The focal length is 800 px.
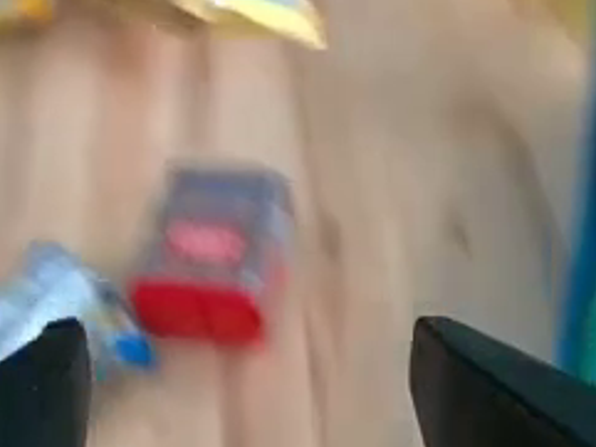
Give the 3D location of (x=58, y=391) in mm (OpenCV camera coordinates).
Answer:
(-25, 18, 83)

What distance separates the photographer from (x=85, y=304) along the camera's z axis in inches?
15.33

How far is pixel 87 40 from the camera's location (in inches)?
23.09

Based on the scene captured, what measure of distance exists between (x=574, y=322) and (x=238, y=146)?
0.21m

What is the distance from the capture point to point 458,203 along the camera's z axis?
17.63 inches

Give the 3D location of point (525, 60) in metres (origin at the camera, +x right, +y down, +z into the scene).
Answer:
(0.135, -0.098, 0.511)

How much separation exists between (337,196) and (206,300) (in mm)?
117

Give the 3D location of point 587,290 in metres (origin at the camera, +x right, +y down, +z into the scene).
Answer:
(0.134, 0.032, 0.400)

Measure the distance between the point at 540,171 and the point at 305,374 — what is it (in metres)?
0.17

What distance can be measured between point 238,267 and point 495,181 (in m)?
0.16

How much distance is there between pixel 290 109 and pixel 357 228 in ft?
0.34

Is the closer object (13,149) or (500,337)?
(500,337)

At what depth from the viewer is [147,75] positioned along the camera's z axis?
0.55 m

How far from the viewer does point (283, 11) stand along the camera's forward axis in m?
0.35

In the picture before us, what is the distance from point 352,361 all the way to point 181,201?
0.383ft

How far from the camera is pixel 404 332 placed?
1.321 ft

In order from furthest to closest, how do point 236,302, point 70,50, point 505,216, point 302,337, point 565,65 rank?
point 70,50
point 565,65
point 505,216
point 302,337
point 236,302

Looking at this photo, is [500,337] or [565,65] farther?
[565,65]

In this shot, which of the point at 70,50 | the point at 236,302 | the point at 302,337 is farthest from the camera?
the point at 70,50

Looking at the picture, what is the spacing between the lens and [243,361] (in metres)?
0.40

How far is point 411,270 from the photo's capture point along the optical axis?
425 millimetres

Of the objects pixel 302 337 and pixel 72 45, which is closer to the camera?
pixel 302 337

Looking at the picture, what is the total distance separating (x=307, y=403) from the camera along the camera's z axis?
38.4 centimetres
